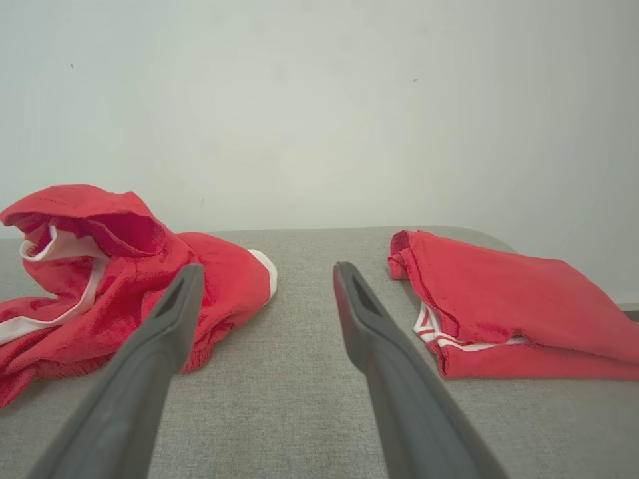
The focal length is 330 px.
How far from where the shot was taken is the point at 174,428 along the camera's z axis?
0.192 meters

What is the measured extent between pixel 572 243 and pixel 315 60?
0.635m

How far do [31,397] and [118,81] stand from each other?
0.514 m

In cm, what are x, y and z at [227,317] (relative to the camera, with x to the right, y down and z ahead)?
(-7.0, 5.9, 24.0)

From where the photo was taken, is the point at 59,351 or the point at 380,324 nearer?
the point at 380,324

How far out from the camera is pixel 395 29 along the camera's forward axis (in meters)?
0.547

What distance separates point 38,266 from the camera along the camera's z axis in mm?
221

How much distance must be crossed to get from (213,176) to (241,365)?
0.442m

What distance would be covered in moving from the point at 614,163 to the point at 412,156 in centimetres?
38.7

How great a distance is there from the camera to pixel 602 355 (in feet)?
0.850

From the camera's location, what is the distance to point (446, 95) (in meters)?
0.593

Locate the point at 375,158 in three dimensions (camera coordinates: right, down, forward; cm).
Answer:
(10.0, -14.7, 62.0)

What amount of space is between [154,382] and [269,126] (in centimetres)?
56.0

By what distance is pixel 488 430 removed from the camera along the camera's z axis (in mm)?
212

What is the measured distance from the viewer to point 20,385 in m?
0.187

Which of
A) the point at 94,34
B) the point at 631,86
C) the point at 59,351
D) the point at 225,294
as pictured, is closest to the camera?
the point at 59,351

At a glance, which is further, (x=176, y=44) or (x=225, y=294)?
(x=176, y=44)

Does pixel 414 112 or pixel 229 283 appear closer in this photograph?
pixel 229 283

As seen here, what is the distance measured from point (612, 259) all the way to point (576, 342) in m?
0.658

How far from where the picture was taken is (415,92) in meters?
0.586

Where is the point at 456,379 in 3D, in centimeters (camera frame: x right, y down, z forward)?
(10.1, 10.4, 24.5)

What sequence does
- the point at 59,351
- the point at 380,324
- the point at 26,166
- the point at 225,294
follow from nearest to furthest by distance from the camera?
the point at 380,324 < the point at 59,351 < the point at 225,294 < the point at 26,166

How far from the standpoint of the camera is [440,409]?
0.064 m
